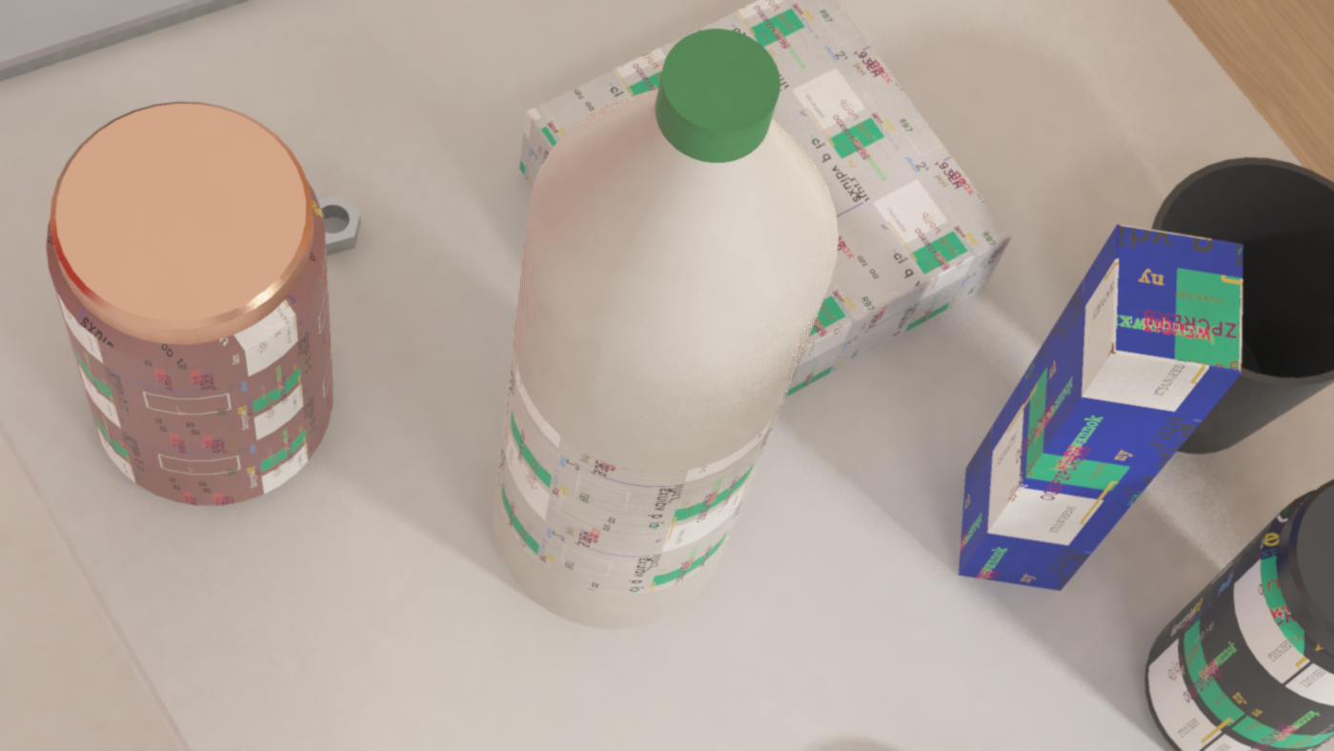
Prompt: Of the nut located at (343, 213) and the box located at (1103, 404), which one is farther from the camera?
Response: The nut

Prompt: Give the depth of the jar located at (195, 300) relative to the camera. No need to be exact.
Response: Around 71 cm

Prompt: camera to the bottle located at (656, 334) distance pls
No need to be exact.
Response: Around 62 cm

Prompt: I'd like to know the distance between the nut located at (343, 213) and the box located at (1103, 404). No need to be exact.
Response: Around 32 cm

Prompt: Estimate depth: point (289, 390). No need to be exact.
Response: Around 77 cm

